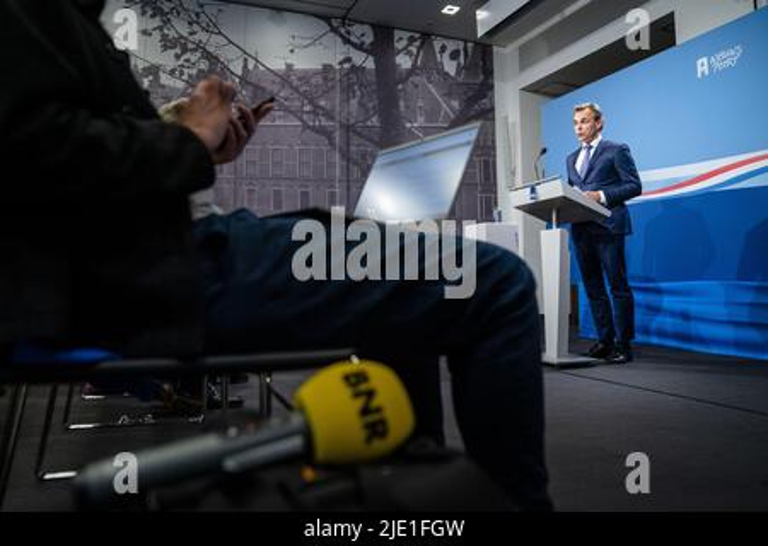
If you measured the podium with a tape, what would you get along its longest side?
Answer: 1.12 metres
